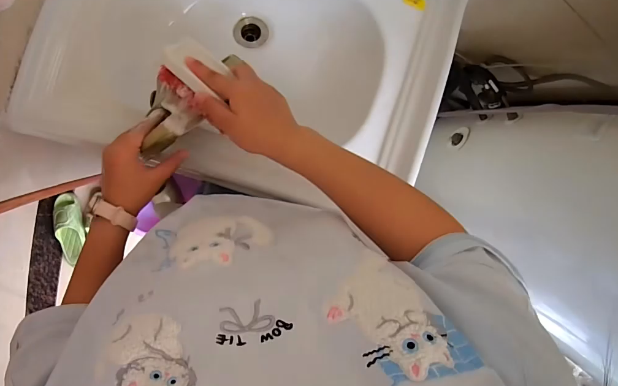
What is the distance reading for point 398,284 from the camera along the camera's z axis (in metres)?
0.227

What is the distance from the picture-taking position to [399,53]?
55.8 centimetres

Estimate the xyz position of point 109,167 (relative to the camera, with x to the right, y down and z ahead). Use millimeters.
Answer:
(-215, -35, 371)

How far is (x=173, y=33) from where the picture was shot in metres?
0.545

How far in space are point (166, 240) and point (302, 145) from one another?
161 mm

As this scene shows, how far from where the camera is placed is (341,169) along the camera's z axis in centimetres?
35.8

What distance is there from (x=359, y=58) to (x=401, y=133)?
0.138 m

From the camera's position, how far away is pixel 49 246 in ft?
3.747

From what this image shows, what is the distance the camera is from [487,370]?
17.7 centimetres

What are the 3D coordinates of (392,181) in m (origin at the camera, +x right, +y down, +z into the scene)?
(0.080, -0.012, 0.356)

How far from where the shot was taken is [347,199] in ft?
1.145

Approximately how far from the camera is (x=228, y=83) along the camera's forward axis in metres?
0.376

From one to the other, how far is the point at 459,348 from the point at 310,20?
0.549 meters

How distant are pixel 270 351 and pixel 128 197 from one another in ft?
0.852

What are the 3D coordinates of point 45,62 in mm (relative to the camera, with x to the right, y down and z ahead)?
(-372, -213, 429)

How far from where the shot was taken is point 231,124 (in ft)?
1.177
